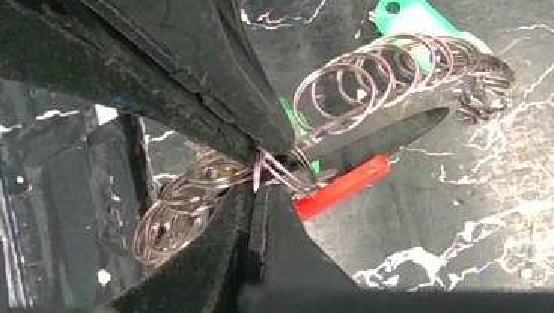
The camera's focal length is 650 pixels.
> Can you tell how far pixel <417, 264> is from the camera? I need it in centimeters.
26.9 cm
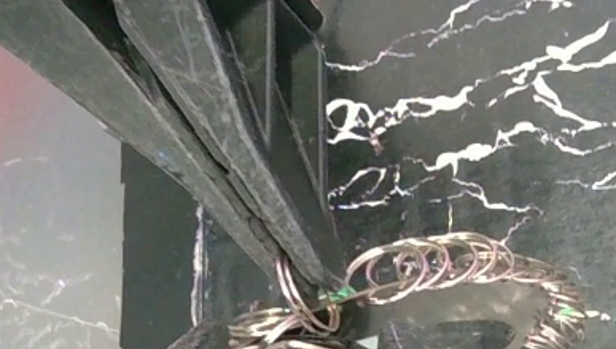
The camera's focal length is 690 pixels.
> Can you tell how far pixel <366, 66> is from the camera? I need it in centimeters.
40.5 cm
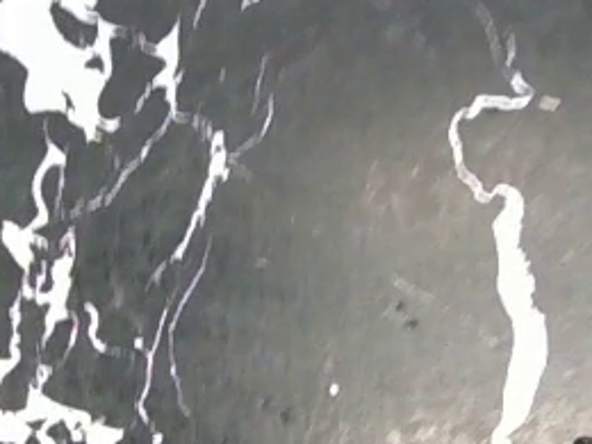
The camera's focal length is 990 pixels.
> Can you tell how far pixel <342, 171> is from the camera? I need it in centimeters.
19.8 cm
